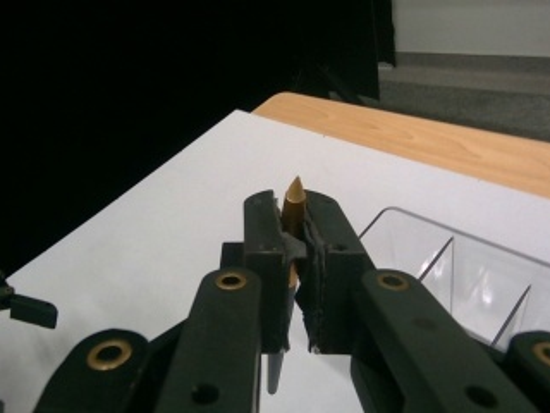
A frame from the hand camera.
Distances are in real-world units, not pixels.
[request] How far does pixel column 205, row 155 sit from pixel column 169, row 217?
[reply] around 5 inches
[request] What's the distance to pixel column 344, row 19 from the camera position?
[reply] around 53 inches
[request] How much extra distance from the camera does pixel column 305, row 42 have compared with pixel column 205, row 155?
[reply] around 37 inches
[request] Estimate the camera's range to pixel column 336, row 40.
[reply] around 56 inches
